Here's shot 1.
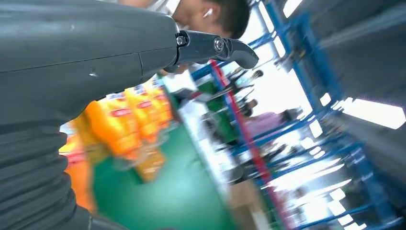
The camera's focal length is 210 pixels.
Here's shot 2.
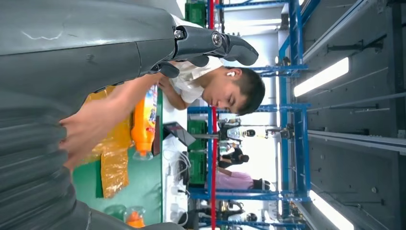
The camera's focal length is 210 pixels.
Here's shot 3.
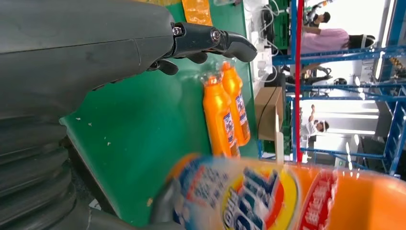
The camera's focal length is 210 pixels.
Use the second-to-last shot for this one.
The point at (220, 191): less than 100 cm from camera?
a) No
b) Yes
a
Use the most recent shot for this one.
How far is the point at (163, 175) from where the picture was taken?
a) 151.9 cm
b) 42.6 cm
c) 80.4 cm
b
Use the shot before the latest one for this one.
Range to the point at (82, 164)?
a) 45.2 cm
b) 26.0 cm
a
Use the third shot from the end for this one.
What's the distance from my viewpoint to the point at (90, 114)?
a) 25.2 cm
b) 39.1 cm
b
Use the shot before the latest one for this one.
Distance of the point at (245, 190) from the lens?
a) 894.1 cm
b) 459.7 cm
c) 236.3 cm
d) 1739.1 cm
c
